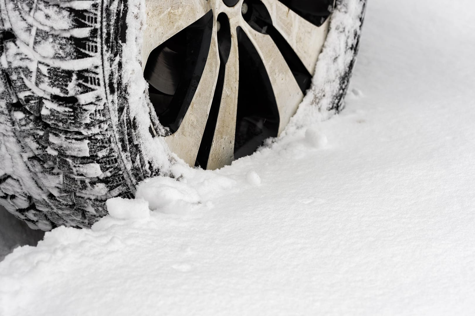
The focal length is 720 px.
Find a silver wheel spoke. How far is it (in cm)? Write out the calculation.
Pixel: (226, 112)
Opposite edges: (219, 167), (235, 29)
Size in the image = sqrt((235 - 219)^2 + (167 - 29)^2) = 139 px
Actual size ≈ 17.0 cm
Depth = focal length * actual size / size in the image = 720 * 17.0 / 139 = 88.1 cm
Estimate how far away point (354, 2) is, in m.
0.979
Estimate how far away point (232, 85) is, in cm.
86.9
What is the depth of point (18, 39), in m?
0.688
